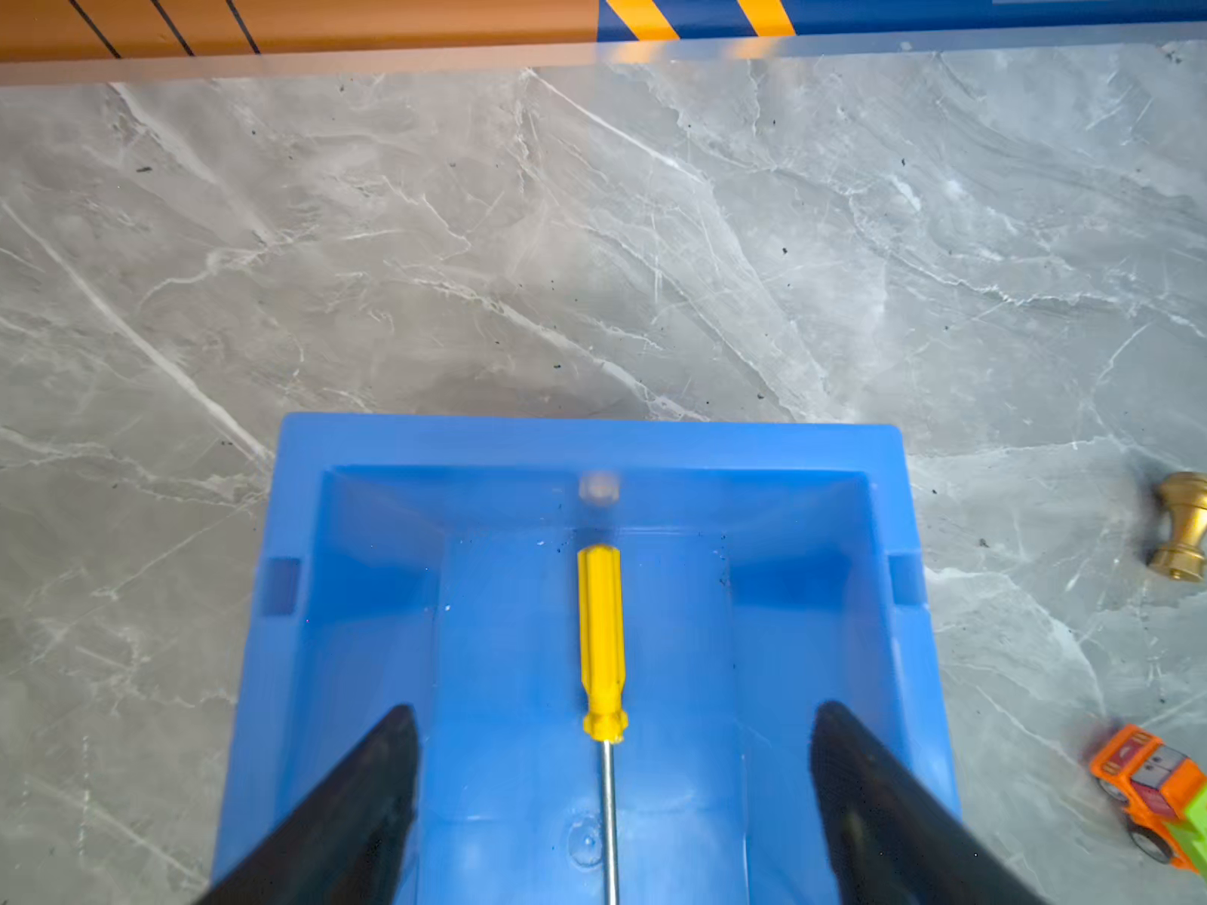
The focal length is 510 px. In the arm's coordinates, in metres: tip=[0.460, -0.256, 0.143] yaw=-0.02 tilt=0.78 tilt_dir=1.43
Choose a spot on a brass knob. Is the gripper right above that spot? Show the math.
Brass knob: pixel (1202, 498)
Spot straight below the gripper: (583, 672)
Offset right in the picture: about 0.297 m
Offset up in the picture: about 0.069 m
Picture right, in the arm's axes = (cos(yaw), sin(yaw)) = (cos(-0.02), sin(-0.02)) = (1.000, -0.020)
Picture up, in the arm's axes = (-sin(yaw), cos(yaw)) = (0.020, 1.000)
Move = offset right * picture right + offset up * picture up = 0.297 * (1.000, -0.020) + 0.069 * (0.020, 1.000) = (0.298, 0.063) m
Target = tip + move = (0.460, -0.256) + (0.298, 0.063) = (0.758, -0.193) m
Length of the move = sqrt(0.298^2 + 0.063^2) = 0.305 m
Lined up (within 0.02 m)? 0.305 >= 0.02, so no
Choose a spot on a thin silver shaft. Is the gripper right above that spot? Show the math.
Thin silver shaft: pixel (609, 762)
Spot straight below the gripper: (583, 672)
Offset right in the picture: about 0.012 m
Offset up in the picture: about -0.033 m
Picture right, in the arm's axes = (cos(yaw), sin(yaw)) = (cos(-0.02), sin(-0.02)) = (1.000, -0.020)
Picture up, in the arm's axes = (-sin(yaw), cos(yaw)) = (0.020, 1.000)
Move = offset right * picture right + offset up * picture up = 0.012 * (1.000, -0.020) + (-0.033) * (0.020, 1.000) = (0.011, -0.033) m
Target = tip + move = (0.460, -0.256) + (0.011, -0.033) = (0.471, -0.289) m
Length of the move = sqrt(0.011^2 + (-0.033)^2) = 0.035 m
Lined up (within 0.02 m)? 0.035 >= 0.02, so no
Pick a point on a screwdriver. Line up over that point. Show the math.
Screwdriver: pixel (599, 560)
Spot straight below the gripper: (583, 672)
Offset right in the picture: about 0.005 m
Offset up in the picture: about 0.040 m
Picture right, in the arm's axes = (cos(yaw), sin(yaw)) = (cos(-0.02), sin(-0.02)) = (1.000, -0.020)
Picture up, in the arm's axes = (-sin(yaw), cos(yaw)) = (0.020, 1.000)
Move = offset right * picture right + offset up * picture up = 0.005 * (1.000, -0.020) + 0.040 * (0.020, 1.000) = (0.006, 0.040) m
Target = tip + move = (0.460, -0.256) + (0.006, 0.040) = (0.466, -0.216) m
Length of the move = sqrt(0.006^2 + 0.040^2) = 0.040 m
Lined up already (within 0.02 m)? 0.040 >= 0.02, so no
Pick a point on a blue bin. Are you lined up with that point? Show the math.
Blue bin: pixel (769, 608)
Spot straight below the gripper: (583, 672)
Offset right in the picture: about 0.067 m
Offset up in the picture: about 0.022 m
Picture right, in the arm's axes = (cos(yaw), sin(yaw)) = (cos(-0.02), sin(-0.02)) = (1.000, -0.020)
Picture up, in the arm's axes = (-sin(yaw), cos(yaw)) = (0.020, 1.000)
Move = offset right * picture right + offset up * picture up = 0.067 * (1.000, -0.020) + 0.022 * (0.020, 1.000) = (0.067, 0.021) m
Target = tip + move = (0.460, -0.256) + (0.067, 0.021) = (0.527, -0.235) m
Length of the move = sqrt(0.067^2 + 0.021^2) = 0.070 m
Lined up (within 0.02 m)? 0.070 >= 0.02, so no
